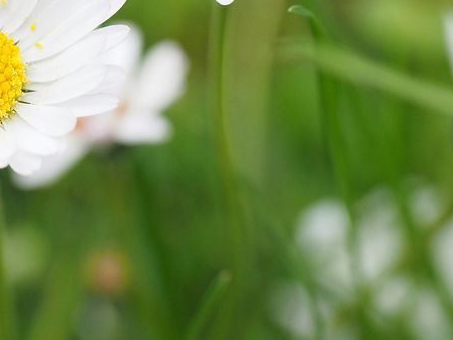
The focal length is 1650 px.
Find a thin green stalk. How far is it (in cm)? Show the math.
Pixel: (228, 155)
Endpoints: (215, 4), (234, 319)
Span in pixels = sqrt((234 - 215)^2 + (319 - 4)^2) = 316 px
True span: about 2.5 cm
Depth = focal length * true span / span in pixels = 1650 * 2.5 / 316 = 13.1 cm
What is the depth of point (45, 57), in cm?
12.1
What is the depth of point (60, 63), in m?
0.12
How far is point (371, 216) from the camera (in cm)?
17.1
